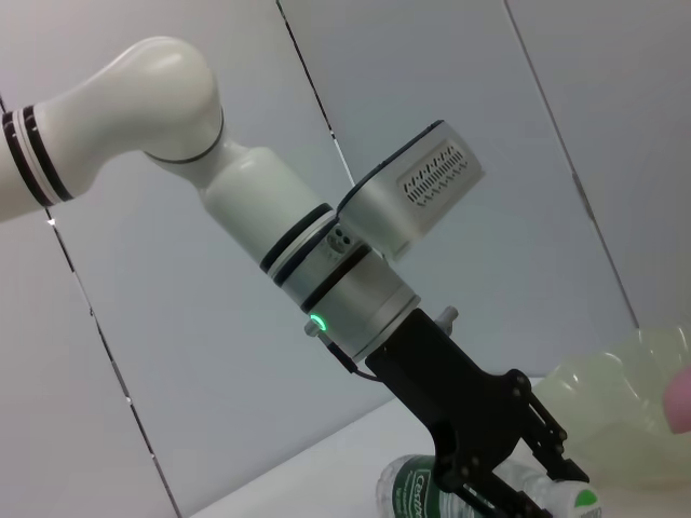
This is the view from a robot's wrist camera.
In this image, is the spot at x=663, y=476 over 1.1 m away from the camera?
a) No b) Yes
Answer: a
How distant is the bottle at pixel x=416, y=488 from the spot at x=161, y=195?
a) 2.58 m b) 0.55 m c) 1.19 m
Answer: b
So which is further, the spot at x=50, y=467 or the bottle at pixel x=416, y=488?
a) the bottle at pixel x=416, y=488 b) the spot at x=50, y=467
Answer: b
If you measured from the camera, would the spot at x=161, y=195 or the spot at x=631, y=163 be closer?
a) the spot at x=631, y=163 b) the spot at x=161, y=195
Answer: a
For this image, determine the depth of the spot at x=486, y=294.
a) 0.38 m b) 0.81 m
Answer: b
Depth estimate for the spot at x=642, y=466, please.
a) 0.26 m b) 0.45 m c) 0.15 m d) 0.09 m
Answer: b
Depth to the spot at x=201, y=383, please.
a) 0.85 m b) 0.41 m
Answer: a
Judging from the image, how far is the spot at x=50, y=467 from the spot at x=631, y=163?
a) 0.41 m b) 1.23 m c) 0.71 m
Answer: c
